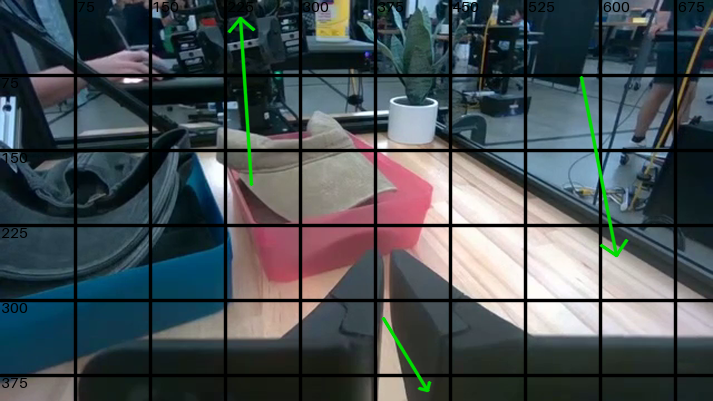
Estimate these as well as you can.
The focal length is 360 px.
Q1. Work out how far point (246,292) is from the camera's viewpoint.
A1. 13.2 in

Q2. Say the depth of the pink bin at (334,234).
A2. 13.5 in

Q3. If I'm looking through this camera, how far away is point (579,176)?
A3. 98.9 in

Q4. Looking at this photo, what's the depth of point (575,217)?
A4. 18.3 in

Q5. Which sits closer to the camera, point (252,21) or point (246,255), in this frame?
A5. point (246,255)

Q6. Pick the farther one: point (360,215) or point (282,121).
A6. point (282,121)

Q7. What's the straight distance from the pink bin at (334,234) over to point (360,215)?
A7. 1.2 in

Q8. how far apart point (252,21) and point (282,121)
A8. 9.5 in

